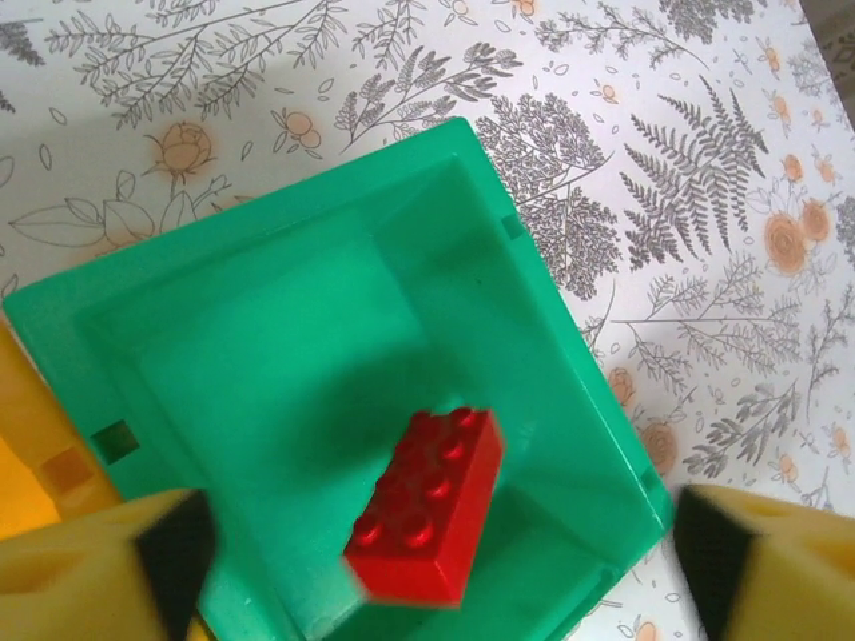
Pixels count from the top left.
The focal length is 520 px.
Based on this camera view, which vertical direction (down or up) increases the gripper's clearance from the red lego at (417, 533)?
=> up
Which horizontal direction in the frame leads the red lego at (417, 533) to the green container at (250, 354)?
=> left
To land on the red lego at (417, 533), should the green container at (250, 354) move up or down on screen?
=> down
